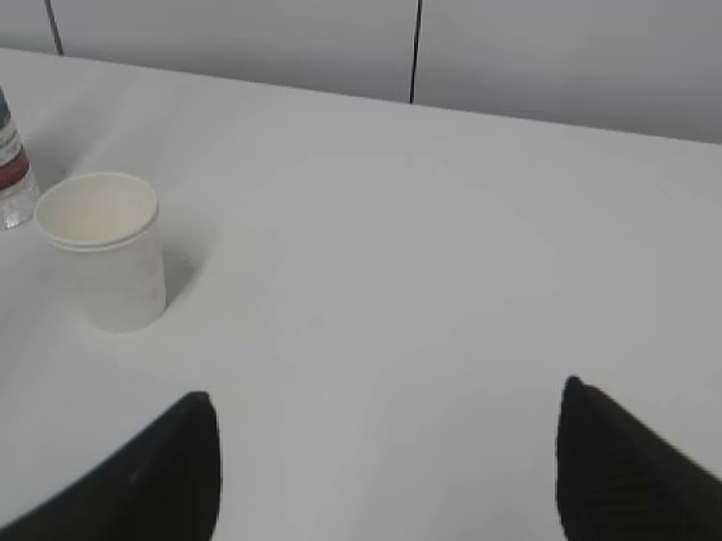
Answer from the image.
How far forward until the jaws are level with the cup? I need it in centimetres.

Close to 33.3 centimetres.

Determine the left-right offset of the cup from the fingertips. I need it in centimetres.

Should be 19.3 centimetres left.

